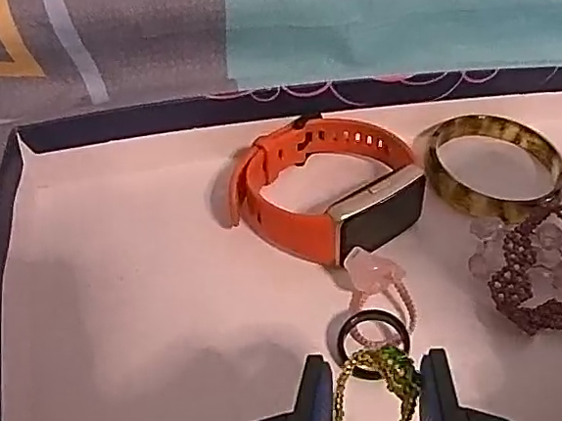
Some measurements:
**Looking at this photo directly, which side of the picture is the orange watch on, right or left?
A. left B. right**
B

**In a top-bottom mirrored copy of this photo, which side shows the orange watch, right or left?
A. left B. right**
B

